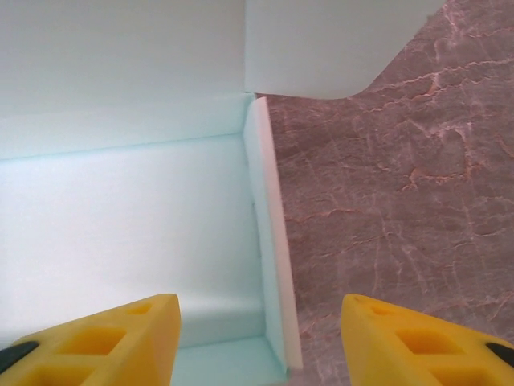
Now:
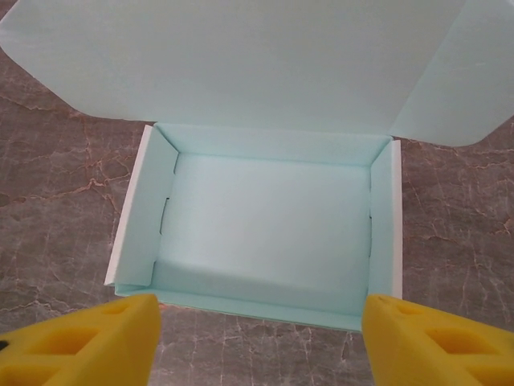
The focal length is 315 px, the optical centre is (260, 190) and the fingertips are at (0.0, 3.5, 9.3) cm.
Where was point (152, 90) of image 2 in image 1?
out of view
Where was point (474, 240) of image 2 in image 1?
[380, 205]
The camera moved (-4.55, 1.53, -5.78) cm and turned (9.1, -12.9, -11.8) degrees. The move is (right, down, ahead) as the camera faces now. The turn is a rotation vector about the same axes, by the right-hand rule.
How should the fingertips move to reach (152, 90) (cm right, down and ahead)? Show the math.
Match in image 1: out of view, so can't triangulate
Estimated depth ≈ 15.9 cm
Right of the camera = (x - centre x) * depth / focal length = (152 - 260) * 15.9 / 315 = -5.5 cm
Down from the camera = (y - centre y) * depth / focal length = (90 - 190) * 15.9 / 315 = -5.0 cm
Offset = (right, down, depth) - fingertips = (-5.5, -5.0, 15.9) - (0.0, 3.5, 9.3) = (-5.5, -8.5, 6.6) cm
If I closed now, would that point be between the fingertips? no
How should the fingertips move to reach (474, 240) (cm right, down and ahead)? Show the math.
Match in image 1: (380, 205)
Lens distortion: small
With the camera's turn undone = (380, 205) rotated by (-9.1, 12.9, 11.8) degrees = (463, 297)
Parallax in y = 297 - 240 = 57 px
Pixels from centre = 297 - 190 = 107 px
Depth = (focal length * move down - pixels from centre * move ahead) / parallax = (315 * 1.53 - 107 * (-5.78)) / 57 = (481.95 - (-618.46)) / 57 = 1100.41 / 57 = 19.3 cm
Right of the camera ≈ 13.3 cm
Down from the camera ≈ 3.1 cm
Offset = (right, down, depth) - fingertips = (13.3, 3.1, 19.3) - (0.0, 3.5, 9.3) = (13.3, -0.4, 10.0) cm
If I closed now, would that point be between the fingertips? no
